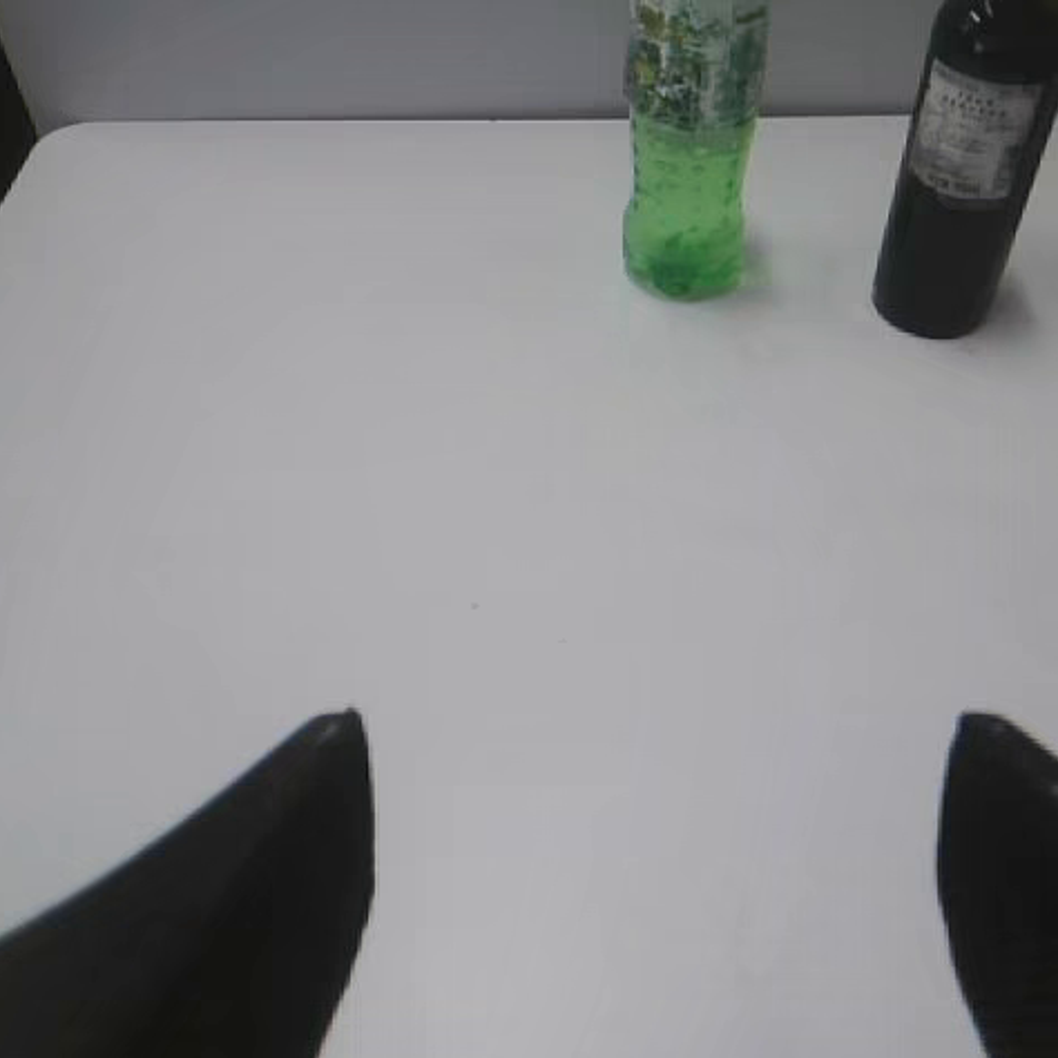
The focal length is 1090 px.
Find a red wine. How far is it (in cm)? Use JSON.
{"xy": [998, 54], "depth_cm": 41.1}
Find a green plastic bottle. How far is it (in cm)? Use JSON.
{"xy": [697, 50], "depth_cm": 44.6}
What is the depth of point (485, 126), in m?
0.64
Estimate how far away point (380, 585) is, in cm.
39.4
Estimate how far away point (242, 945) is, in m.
0.09
